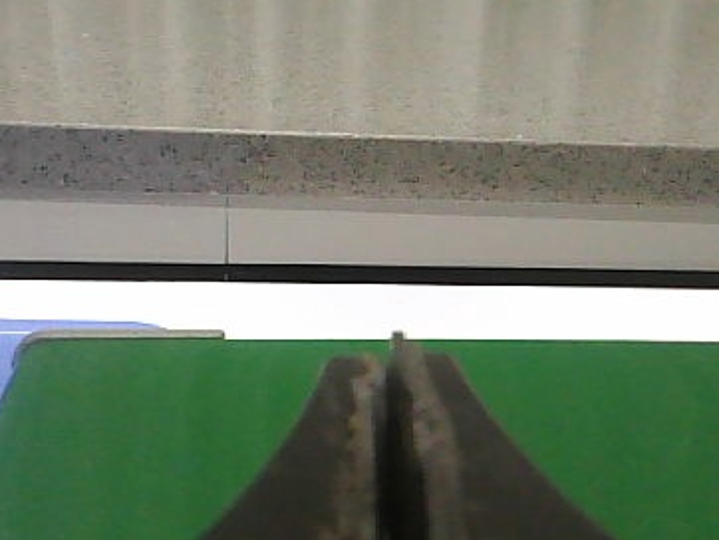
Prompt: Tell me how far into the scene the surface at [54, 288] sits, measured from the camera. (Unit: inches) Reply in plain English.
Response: The range from the camera to the surface at [54, 288] is 22.7 in.

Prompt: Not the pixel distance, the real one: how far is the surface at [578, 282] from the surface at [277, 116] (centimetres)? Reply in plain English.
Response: The actual distance between the surface at [578, 282] and the surface at [277, 116] is close to 21.6 cm.

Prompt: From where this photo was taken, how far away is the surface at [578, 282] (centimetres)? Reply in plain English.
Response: Measured from the camera, the surface at [578, 282] is 61.4 cm away.

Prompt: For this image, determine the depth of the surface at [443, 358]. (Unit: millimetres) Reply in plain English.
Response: The surface at [443, 358] sits 120 mm from the camera.

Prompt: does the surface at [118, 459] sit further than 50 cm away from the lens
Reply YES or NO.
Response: NO

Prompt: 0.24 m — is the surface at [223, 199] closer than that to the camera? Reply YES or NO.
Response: NO

